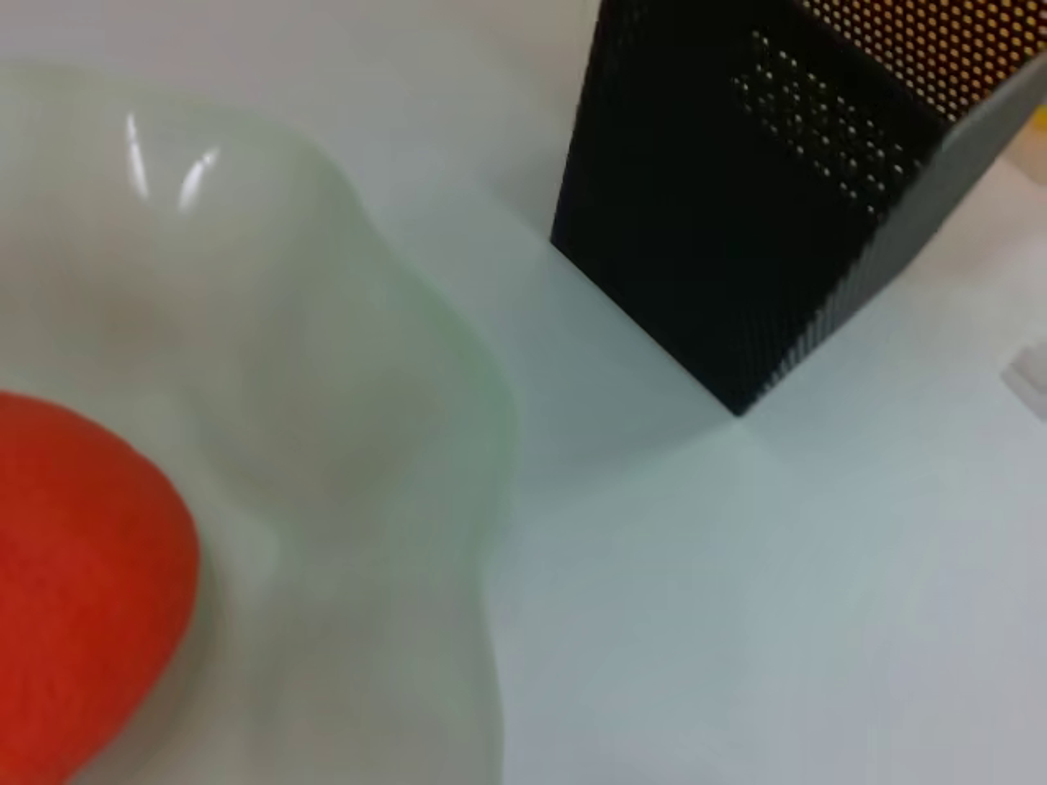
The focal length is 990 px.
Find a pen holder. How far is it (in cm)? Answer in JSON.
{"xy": [771, 195], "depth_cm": 19.4}
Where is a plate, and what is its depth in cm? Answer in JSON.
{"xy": [416, 493], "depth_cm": 23.0}
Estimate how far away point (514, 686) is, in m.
0.219
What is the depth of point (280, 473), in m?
0.232
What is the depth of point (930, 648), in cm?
23.2
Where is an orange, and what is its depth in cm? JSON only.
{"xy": [76, 622], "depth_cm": 16.3}
